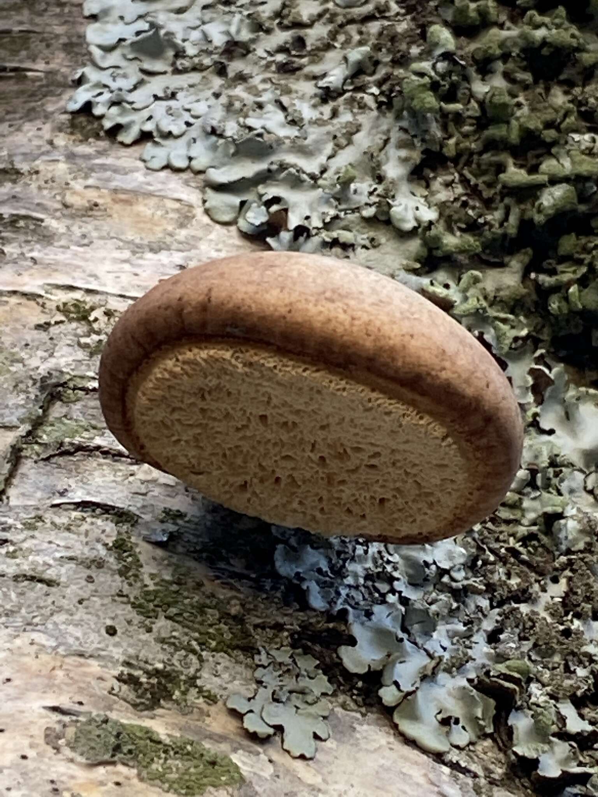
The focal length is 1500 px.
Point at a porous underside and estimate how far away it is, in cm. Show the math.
Position in the image: (295, 441)
Endpoints: (130, 387), (465, 496)
Size in pixels = √((465 - 130)² + (496 - 387)²) = 352 px
Physical size ≈ 7.1 cm
Distance from the camera = focal length · physical size / size in pixels = 1500 · 7.1 / 352 = 30.3 cm
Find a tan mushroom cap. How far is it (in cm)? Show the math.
Position in the image: (313, 399)
Endpoints: (109, 341), (517, 456)
Size in pixels = √((517 - 109)² + (456 - 341)²) = 424 px
Physical size ≈ 8.2 cm
Distance from the camera = focal length · physical size / size in pixels = 1500 · 8.2 / 424 = 29.0 cm
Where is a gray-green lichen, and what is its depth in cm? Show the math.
Position in the image: (287, 701)
Endpoints: (273, 649), (305, 757)
Size in pixels = √((305 - 273)² + (757 - 649)²) = 113 px
Physical size ≈ 2.3 cm
Distance from the camera = focal length · physical size / size in pixels = 1500 · 2.3 / 113 = 30.5 cm
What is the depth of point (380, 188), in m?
0.416
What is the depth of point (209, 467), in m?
0.322
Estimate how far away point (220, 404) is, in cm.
30.1
